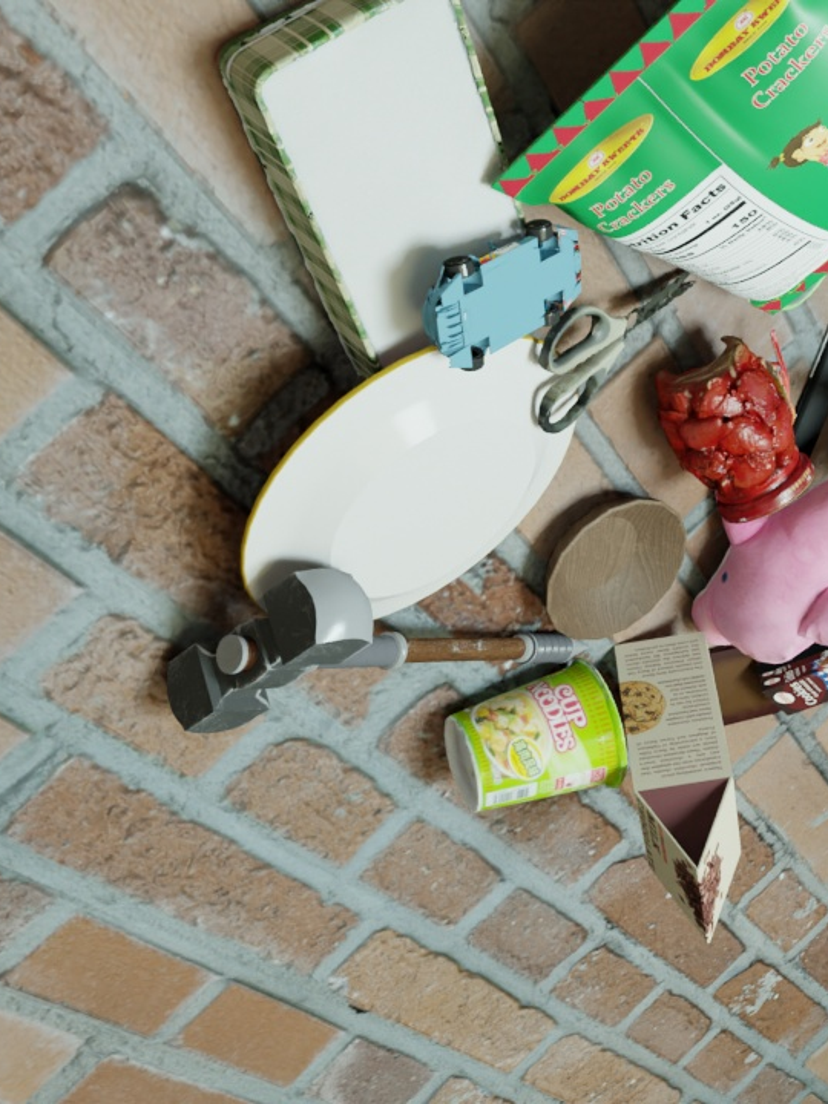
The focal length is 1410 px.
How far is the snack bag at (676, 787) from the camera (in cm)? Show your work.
Edges: (664, 637), (709, 940)
Real size ≈ 22.4 cm
Apparent size = √((709 - 664)² + (940 - 637)²) = 306 px
Distance = focal length · real size / apparent size = 1410 · 22.4 / 306 = 103.2 cm
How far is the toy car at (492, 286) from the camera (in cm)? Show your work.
Edges: (426, 335), (578, 240)
Real size ≈ 9.4 cm
Apparent size = √((578 - 426)² + (335 - 240)²) = 179 px
Distance = focal length · real size / apparent size = 1410 · 9.4 / 179 = 74.0 cm
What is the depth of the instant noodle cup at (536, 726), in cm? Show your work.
Edges: (446, 752), (619, 718)
Real size ≈ 12.6 cm
Apparent size = √((619 - 446)² + (752 - 718)²) = 176 px
Distance = focal length · real size / apparent size = 1410 · 12.6 / 176 = 100.9 cm
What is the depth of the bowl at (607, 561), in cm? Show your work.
Edges: (619, 503), (618, 641)
Real size ≈ 9.6 cm
Apparent size = √((619 - 618)² + (641 - 503)²) = 138 px
Distance = focal length · real size / apparent size = 1410 · 9.6 / 138 = 98.1 cm
